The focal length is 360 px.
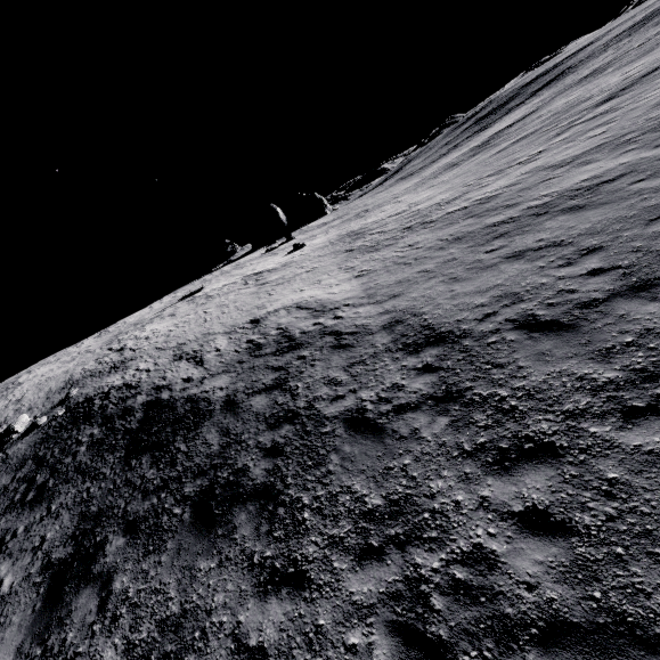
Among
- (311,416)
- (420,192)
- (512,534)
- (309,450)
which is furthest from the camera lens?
(420,192)

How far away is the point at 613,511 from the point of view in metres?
3.96

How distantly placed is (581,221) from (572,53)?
80.3m

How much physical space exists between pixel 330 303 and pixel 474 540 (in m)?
11.8

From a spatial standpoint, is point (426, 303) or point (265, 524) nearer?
point (265, 524)

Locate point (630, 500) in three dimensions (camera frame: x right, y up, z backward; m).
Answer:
(3.35, -1.91, -3.95)

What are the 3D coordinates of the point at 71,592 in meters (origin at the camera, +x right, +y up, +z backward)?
(-5.81, -5.91, -8.20)

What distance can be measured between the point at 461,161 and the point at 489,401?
1597 inches

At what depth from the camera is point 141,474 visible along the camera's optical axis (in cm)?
1090

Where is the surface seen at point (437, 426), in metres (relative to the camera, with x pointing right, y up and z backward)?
(1.95, -1.77, -6.55)

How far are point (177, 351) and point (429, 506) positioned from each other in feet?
55.7

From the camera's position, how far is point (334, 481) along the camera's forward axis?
6.82m

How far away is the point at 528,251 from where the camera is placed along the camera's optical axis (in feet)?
33.6

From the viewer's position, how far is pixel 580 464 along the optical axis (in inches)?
180

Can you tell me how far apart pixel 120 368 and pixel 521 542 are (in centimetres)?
2145

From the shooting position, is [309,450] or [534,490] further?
[309,450]

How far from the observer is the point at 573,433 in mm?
4966

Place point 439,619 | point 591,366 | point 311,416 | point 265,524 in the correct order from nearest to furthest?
1. point 439,619
2. point 591,366
3. point 265,524
4. point 311,416

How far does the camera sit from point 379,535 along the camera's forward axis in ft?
17.6

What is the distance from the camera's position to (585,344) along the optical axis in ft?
20.3

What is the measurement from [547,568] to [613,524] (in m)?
0.86

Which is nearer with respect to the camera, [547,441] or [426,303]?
[547,441]

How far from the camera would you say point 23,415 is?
19913 mm
